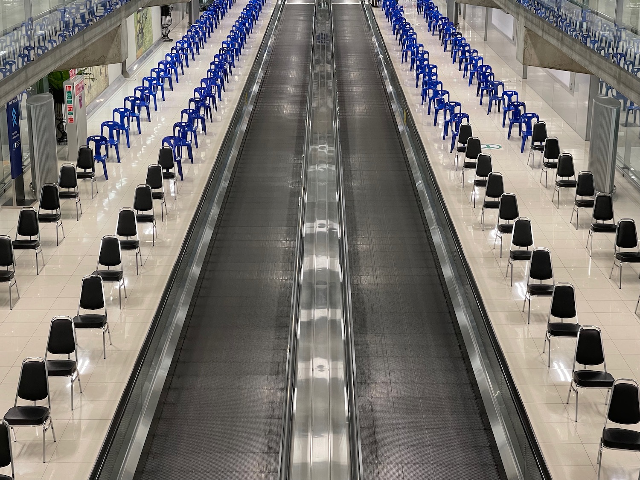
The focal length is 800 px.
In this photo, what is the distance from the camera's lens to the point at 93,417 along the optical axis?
782cm

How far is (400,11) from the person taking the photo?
30547 millimetres

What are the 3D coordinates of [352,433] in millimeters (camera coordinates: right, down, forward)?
(279, 1657, 6805)

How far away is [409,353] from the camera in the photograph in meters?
9.19

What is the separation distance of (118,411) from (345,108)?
13.4 meters

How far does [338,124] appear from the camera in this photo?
56.9 feet

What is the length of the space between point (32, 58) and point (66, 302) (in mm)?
3650

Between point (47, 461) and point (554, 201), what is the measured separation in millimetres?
9567

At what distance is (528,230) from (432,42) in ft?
64.8

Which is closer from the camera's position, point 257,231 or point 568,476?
point 568,476

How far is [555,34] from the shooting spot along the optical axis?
14688mm

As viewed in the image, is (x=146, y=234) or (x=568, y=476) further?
(x=146, y=234)

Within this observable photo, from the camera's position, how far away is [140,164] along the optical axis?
1562cm

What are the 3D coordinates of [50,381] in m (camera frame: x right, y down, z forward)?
(-2.91, 1.52, 8.59)

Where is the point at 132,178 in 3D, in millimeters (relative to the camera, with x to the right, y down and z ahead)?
(-3485, -1134, 14781)

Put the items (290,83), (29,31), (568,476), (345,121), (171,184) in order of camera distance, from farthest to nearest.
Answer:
(290,83) > (345,121) > (171,184) > (29,31) > (568,476)

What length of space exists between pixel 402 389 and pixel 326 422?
4.62 feet

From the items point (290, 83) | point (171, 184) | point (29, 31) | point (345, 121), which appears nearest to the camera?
point (29, 31)

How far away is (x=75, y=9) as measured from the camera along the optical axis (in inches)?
536

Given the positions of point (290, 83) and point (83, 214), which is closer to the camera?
point (83, 214)

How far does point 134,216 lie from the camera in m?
10.9

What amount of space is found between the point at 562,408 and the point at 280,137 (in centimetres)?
1072

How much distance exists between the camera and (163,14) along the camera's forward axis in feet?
99.8
